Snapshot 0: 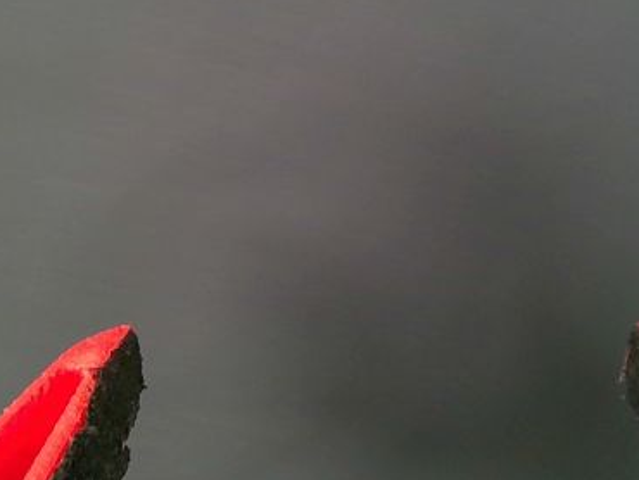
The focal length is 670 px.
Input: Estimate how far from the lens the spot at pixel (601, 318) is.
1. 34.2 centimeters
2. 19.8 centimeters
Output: 2. 19.8 centimeters
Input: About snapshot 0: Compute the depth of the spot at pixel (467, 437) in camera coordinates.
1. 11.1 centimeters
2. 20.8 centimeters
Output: 2. 20.8 centimeters
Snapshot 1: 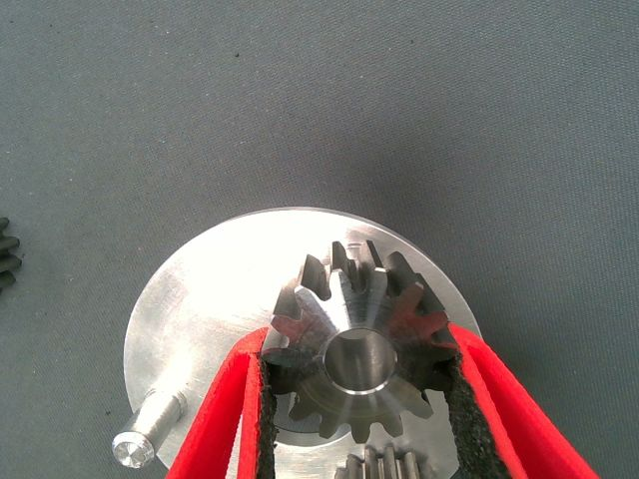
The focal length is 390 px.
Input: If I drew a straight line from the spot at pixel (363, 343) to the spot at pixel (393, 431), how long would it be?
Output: 2.4 centimeters
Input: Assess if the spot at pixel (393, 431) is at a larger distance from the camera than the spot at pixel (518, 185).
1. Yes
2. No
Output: 2. No
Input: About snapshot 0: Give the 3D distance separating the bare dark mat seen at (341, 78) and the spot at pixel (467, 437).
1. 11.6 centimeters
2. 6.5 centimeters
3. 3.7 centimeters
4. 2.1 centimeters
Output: 1. 11.6 centimeters
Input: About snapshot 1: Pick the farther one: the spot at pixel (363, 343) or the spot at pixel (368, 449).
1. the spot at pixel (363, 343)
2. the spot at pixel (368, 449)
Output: 2. the spot at pixel (368, 449)
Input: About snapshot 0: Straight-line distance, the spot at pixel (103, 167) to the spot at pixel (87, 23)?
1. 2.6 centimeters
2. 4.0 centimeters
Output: 2. 4.0 centimeters
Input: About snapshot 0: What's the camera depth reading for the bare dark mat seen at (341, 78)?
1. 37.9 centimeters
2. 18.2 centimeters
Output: 2. 18.2 centimeters
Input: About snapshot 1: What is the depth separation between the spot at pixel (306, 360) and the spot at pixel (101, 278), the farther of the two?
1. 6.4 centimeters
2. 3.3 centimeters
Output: 1. 6.4 centimeters
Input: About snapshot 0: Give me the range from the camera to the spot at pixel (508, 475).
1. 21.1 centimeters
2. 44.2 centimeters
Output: 1. 21.1 centimeters
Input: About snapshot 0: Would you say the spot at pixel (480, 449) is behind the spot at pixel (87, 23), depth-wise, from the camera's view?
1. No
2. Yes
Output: 2. Yes
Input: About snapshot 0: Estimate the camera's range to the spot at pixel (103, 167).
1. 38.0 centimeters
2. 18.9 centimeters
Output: 2. 18.9 centimeters
